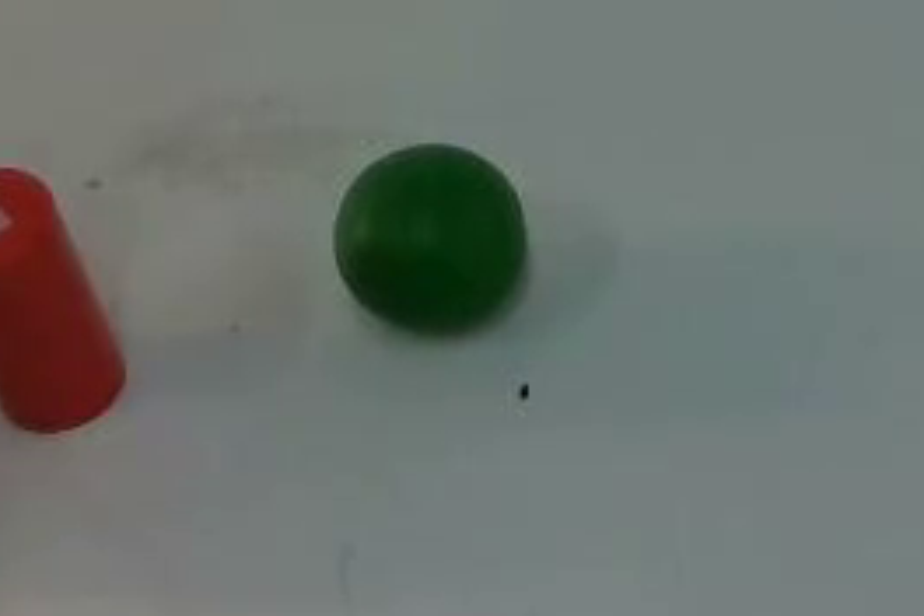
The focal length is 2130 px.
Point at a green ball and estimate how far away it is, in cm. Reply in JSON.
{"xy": [435, 239], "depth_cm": 47.5}
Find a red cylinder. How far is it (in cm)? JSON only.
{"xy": [19, 302], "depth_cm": 44.9}
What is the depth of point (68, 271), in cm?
45.7
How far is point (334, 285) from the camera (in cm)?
50.8
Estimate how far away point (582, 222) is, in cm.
51.9
